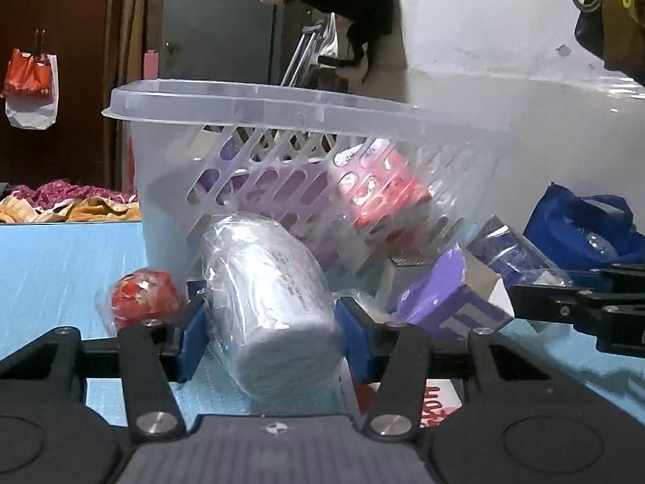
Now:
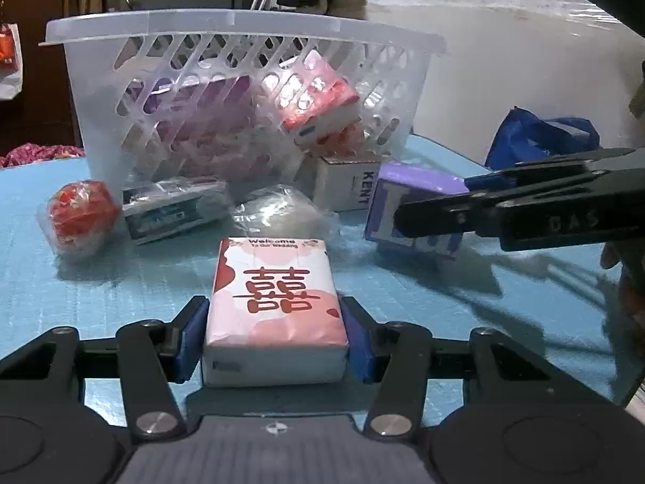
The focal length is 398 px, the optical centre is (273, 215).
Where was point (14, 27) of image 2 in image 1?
[53, 58]
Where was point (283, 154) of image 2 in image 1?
[352, 252]
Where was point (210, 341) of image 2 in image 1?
hidden
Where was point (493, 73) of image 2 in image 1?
[532, 147]
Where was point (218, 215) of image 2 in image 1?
hidden
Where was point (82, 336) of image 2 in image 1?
hidden
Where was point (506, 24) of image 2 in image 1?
[548, 97]
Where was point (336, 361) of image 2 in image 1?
out of view
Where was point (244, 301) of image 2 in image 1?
hidden
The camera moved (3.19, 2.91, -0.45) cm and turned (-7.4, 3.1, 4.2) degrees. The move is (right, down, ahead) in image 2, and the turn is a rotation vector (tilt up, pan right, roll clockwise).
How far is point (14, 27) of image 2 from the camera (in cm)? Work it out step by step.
Match in image 1: (53, 58)
Lens distortion: too large to triangulate
Depth by eye ≈ 168.8 cm
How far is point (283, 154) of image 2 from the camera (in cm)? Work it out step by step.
Match in image 1: (352, 252)
Lens distortion: small
With the camera's turn undone = (352, 252) rotated by (7.4, -3.1, -4.2) degrees = (330, 195)
Disparity in x = 330 − 283 = 47 px
Pixels from centre = 330 − 273 = 57 px
Depth = (focal length × move right − pixels from centre × move ahead) ÷ disparity = (398 × 3.19 − 57 × (-0.45)) ÷ 47 = (1269.62 − (-25.65)) ÷ 47 = 1295.27 ÷ 47 = 27.6 cm
